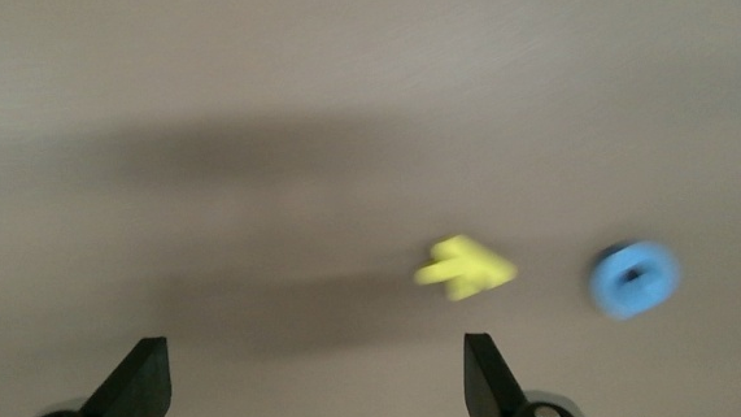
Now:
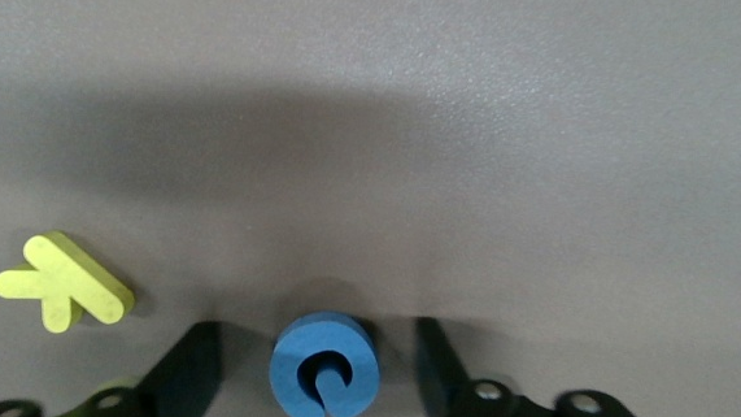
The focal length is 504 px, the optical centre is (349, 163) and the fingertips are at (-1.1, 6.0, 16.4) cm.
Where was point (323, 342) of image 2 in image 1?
[633, 260]
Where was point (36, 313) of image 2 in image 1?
[440, 291]
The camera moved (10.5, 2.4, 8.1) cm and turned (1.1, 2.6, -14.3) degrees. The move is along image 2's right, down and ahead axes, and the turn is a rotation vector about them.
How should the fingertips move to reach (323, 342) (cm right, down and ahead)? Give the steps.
In image 1: (633, 260)
Lens distortion: small
Without the rotation = (633, 260) rotated by (-1.1, -2.6, 14.3) degrees = (572, 331)
Disparity in x = 572 - 323 = 249 px
Pixels from centre = 572 - 349 = 223 px
Depth = (focal length * move right - pixels from centre * move ahead) / disparity = (504 * 10.5 - 223 * 8.1) / 249 = (5292 - 1806.3) / 249 = 3485.7 / 249 = 14.0 cm
Right of the camera = (x - centre x) * depth / focal length = (323 - 349) * 14.0 / 504 = -0.7 cm
Down from the camera = (y - centre y) * depth / focal length = (342 - 163) * 14.0 / 504 = 5.0 cm
Offset = (right, down, depth) - fingertips = (-0.7, 5.0, 14.0) - (-1.1, 6.0, 16.4) = (0.4, -1.0, -2.4) cm
If I closed now, would that point be between the fingertips? maybe
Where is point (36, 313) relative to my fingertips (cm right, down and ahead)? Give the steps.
In image 1: (440, 291)
Lens distortion: small
Without the rotation = (440, 291) rotated by (-1.1, -2.6, 14.3) degrees = (382, 316)
Disparity in x = 382 - 36 = 346 px
Pixels from centre = 382 - 349 = 33 px
Depth = (focal length * move right - pixels from centre * move ahead) / disparity = (504 * 10.5 - 33 * 8.1) / 346 = (5292 - 267.3) / 346 = 5024.7 / 346 = 14.5 cm
Right of the camera = (x - centre x) * depth / focal length = (36 - 349) * 14.5 / 504 = -9.0 cm
Down from the camera = (y - centre y) * depth / focal length = (313 - 163) * 14.5 / 504 = 4.3 cm
Offset = (right, down, depth) - fingertips = (-9.0, 4.3, 14.5) - (-1.1, 6.0, 16.4) = (-7.9, -1.7, -1.9) cm
If I closed now, would that point be between the fingertips? no
